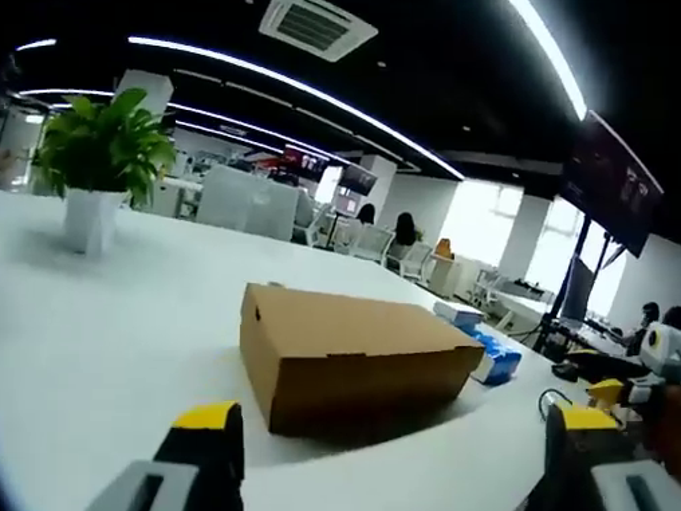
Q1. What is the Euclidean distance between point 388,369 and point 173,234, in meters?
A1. 0.78 m

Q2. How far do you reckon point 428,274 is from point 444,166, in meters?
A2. 2.18 m

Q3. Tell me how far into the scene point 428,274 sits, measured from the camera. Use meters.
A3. 4.87 m

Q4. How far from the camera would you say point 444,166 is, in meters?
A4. 5.14 m

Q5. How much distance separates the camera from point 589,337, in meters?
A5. 0.75 m

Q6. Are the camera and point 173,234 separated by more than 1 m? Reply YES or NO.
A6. NO

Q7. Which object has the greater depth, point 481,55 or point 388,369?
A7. point 481,55

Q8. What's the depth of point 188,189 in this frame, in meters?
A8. 2.94 m

